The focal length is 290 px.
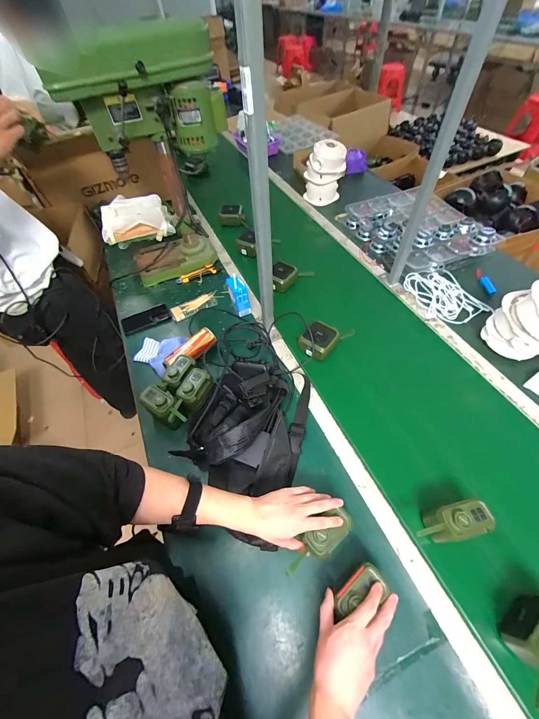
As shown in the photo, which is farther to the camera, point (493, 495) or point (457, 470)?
point (457, 470)

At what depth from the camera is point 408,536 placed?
0.55 meters

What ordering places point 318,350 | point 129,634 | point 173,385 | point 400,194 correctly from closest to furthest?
1. point 129,634
2. point 173,385
3. point 318,350
4. point 400,194

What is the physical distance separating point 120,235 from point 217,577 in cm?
93.5

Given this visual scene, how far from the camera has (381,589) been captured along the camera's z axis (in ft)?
1.41

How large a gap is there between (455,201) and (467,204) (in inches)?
2.52

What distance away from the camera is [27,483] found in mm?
260

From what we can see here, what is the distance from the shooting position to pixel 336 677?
35.4 centimetres

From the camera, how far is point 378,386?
0.98 m

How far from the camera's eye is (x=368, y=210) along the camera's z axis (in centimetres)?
113.9

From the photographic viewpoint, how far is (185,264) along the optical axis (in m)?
1.03

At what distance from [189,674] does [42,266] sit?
3.106 feet

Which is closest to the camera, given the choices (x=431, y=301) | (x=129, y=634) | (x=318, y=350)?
(x=129, y=634)

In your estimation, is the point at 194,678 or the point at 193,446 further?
the point at 193,446

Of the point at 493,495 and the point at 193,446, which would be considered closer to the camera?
the point at 193,446

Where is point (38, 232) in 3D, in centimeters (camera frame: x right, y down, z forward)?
(-65.6, -36.0, 81.1)

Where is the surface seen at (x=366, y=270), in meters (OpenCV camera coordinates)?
(0.353, -0.324, 1.040)

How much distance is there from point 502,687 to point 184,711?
51.2cm

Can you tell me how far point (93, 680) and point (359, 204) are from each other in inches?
53.30

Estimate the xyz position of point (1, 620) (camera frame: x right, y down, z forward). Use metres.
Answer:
(-0.171, 0.166, 0.182)

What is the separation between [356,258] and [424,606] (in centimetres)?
96.8

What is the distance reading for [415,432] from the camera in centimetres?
86.8

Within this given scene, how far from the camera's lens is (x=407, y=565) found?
0.52 metres
